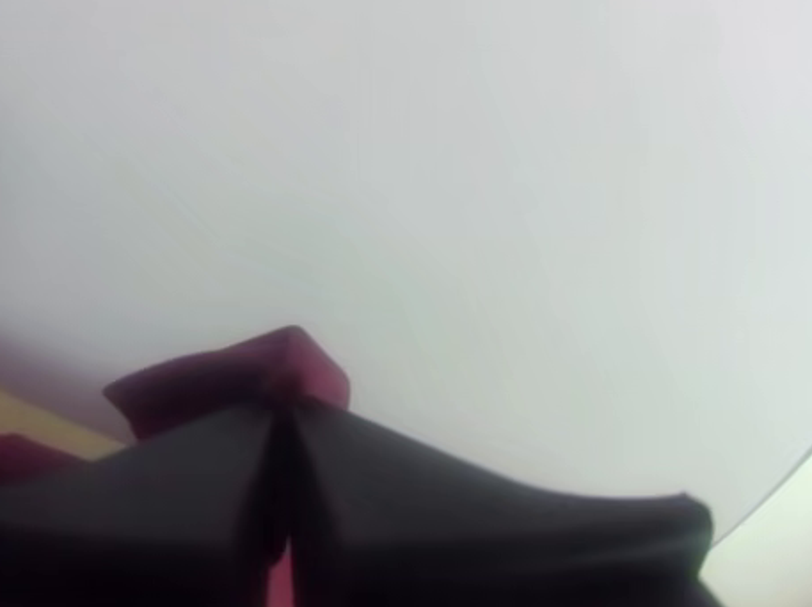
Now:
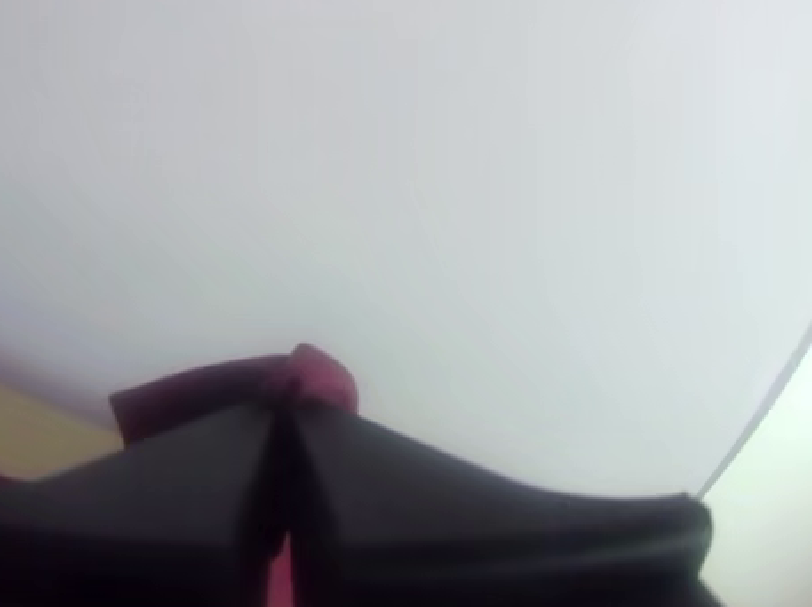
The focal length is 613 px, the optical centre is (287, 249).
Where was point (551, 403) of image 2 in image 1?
[639, 402]
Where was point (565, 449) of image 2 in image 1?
[642, 452]
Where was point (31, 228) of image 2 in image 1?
[2, 161]
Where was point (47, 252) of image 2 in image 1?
[22, 194]
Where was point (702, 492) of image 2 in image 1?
[764, 498]
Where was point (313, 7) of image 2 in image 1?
out of view
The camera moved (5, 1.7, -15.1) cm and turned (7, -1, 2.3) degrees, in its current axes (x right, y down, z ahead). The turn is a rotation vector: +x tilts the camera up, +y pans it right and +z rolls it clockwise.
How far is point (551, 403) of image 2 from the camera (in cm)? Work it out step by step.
Match in image 1: (639, 402)
Lens distortion: too large to triangulate
Estimated depth ≈ 60.6 cm
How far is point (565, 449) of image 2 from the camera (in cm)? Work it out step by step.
Match in image 1: (642, 452)
Lens distortion: too large to triangulate
Estimated depth ≈ 62.7 cm
